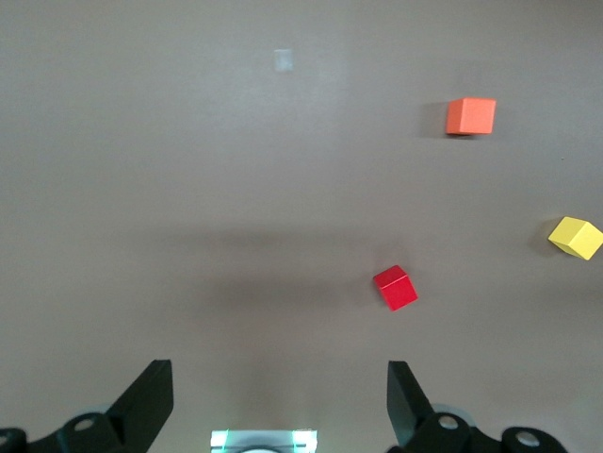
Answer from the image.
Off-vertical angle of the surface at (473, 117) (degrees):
88
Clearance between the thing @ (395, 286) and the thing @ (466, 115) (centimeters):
22
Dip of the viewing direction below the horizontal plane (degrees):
76
